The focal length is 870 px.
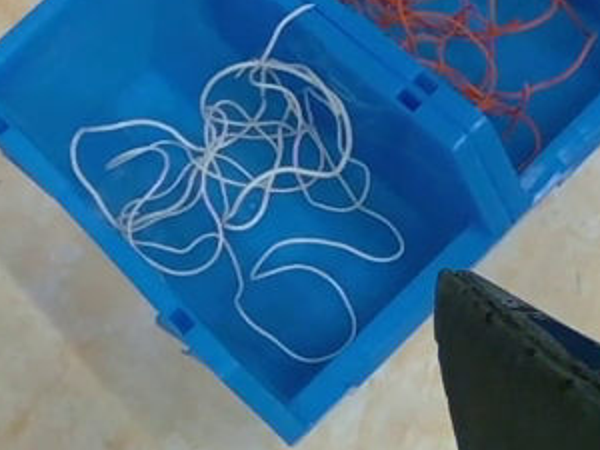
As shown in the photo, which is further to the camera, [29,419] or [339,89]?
[29,419]

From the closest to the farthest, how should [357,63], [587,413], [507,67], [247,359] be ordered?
1. [587,413]
2. [357,63]
3. [247,359]
4. [507,67]

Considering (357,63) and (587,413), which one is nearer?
(587,413)

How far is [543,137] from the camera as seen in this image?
49.5 centimetres

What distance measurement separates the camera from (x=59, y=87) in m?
0.458

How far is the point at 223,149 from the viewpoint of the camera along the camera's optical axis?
0.502 m

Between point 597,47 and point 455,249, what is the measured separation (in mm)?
164

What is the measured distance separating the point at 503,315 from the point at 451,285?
2.3 centimetres

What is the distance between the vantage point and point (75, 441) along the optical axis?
47.5cm

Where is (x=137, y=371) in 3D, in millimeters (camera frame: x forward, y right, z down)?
(483, -93, 82)

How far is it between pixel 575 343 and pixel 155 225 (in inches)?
15.41

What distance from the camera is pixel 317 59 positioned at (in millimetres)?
426

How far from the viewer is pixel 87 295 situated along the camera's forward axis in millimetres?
497

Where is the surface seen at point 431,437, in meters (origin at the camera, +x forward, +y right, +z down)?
(0.467, 0.066, 0.109)

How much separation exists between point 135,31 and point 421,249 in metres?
0.199

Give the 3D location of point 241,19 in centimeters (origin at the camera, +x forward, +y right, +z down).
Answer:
(46.7, -3.3, -11.3)

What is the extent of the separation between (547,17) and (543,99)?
0.046m

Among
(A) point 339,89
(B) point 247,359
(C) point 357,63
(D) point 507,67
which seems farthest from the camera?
(D) point 507,67

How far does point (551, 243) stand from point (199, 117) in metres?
0.209

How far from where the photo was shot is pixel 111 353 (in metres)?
0.487

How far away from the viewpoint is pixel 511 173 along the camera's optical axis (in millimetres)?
414

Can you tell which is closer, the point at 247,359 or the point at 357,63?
the point at 357,63

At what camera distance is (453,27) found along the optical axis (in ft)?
1.692
